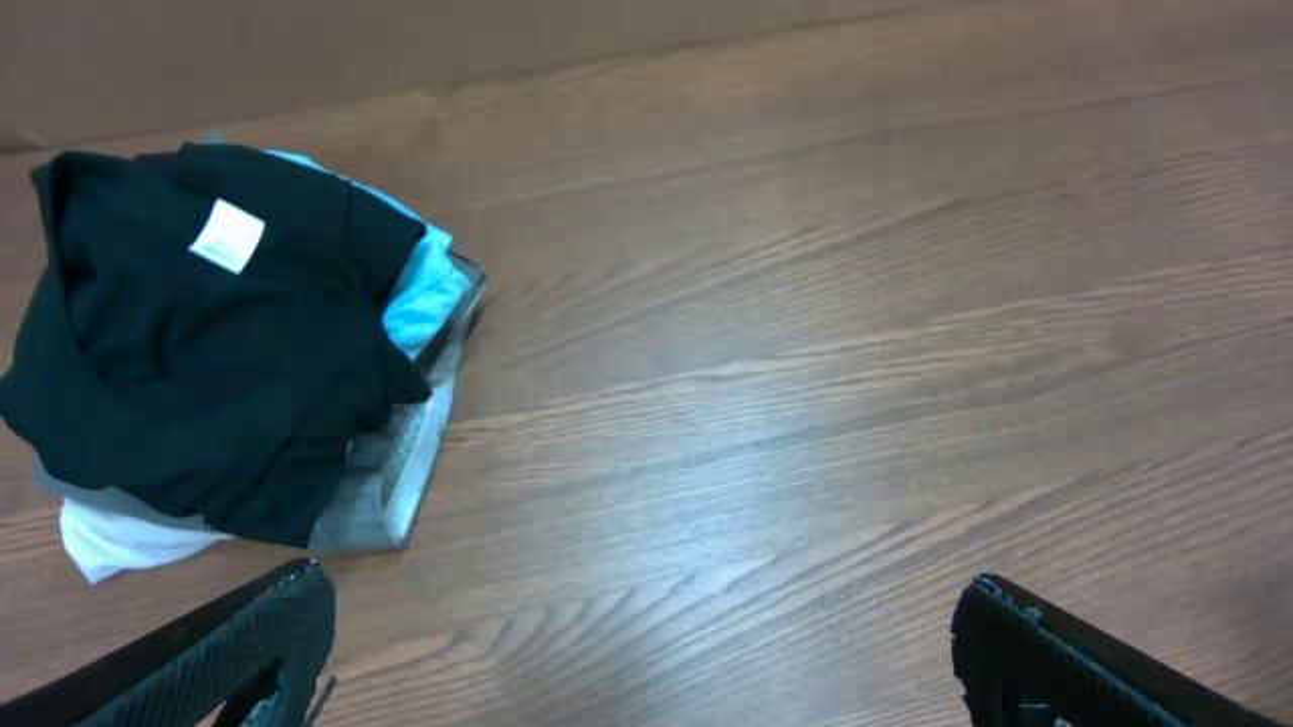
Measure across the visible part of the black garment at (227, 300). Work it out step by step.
Actual size: about 20.7 cm
Endpoints: (194, 513), (251, 150)
Apparent size = sqrt((251 - 194)^2 + (513 - 150)^2) = 367 px
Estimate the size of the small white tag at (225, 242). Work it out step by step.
Actual size: about 3.2 cm
Endpoints: (215, 263), (241, 211)
Apparent size = sqrt((241 - 215)^2 + (263 - 211)^2) = 58 px
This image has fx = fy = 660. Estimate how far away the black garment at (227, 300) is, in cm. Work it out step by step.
Depth = focal length * actual size / apparent size = 660 * 20.7 / 367 = 37.2 cm
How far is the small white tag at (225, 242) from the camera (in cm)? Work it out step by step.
Depth = focal length * actual size / apparent size = 660 * 3.2 / 58 = 36.4 cm
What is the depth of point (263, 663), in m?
0.079
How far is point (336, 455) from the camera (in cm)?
37.5
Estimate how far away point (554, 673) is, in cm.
47.9
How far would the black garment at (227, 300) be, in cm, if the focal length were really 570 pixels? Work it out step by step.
Depth = focal length * actual size / apparent size = 570 * 20.7 / 367 = 32.1 cm
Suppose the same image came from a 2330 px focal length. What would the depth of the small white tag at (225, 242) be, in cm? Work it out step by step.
Depth = focal length * actual size / apparent size = 2330 * 3.2 / 58 = 128.6 cm
